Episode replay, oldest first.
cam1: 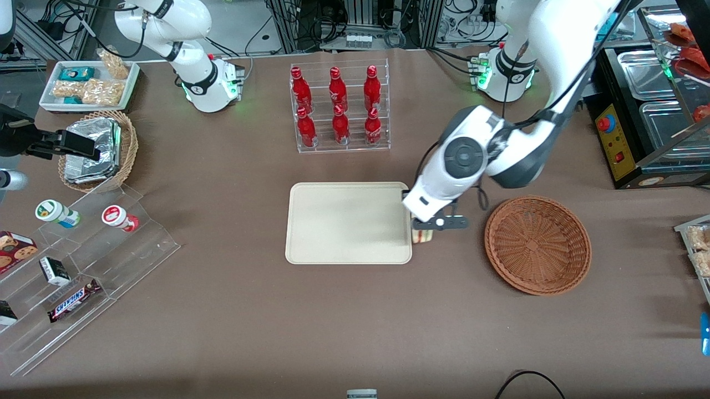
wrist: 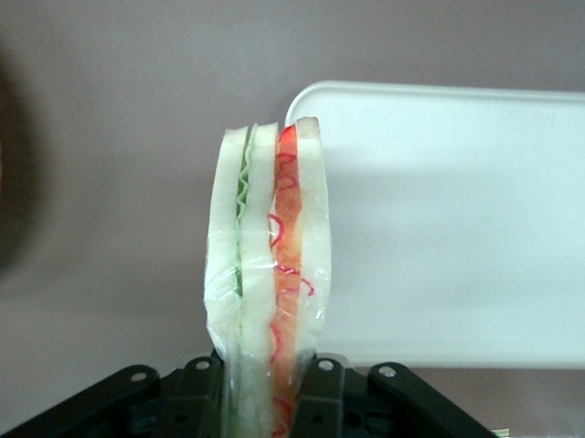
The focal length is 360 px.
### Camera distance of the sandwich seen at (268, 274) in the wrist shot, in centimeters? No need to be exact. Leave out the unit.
11

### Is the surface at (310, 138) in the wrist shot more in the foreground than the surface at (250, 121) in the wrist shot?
Yes.

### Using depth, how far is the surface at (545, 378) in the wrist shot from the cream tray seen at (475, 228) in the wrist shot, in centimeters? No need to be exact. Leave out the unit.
21

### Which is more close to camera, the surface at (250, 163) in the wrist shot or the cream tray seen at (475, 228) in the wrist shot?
surface at (250, 163) in the wrist shot

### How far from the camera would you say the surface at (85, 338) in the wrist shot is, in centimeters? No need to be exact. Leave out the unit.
35

